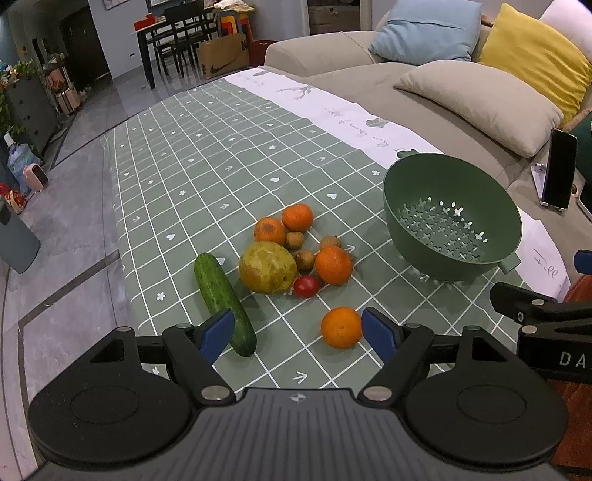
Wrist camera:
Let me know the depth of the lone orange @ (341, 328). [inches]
10.5 in
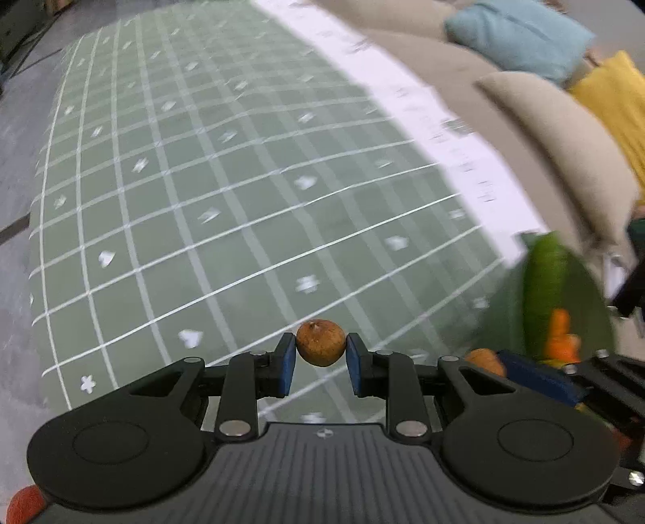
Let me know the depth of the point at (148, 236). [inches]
8.9 in
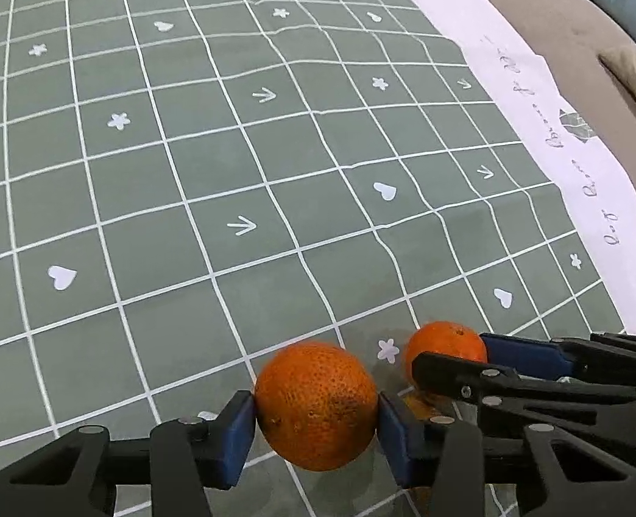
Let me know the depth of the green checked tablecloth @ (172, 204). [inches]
9.5 in
